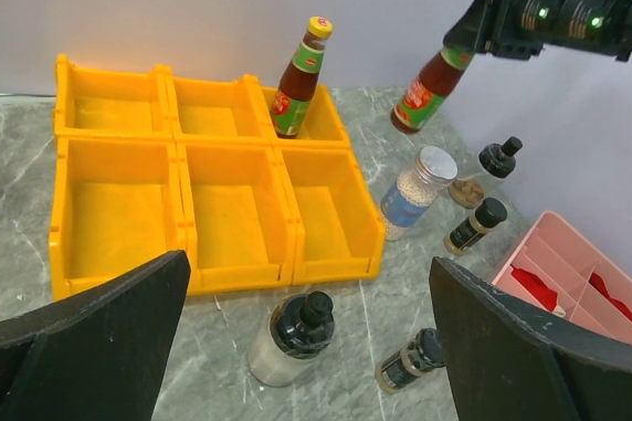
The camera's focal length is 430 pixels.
Query: is the gripper right of the yellow bin tray at pixel (174, 162)
Return a boolean.
Result: true
Query: Along the direction of approach, how far does the yellow bin tray at pixel (174, 162) lie ahead of the tips in centimetres? Digits only.
Result: 27.1
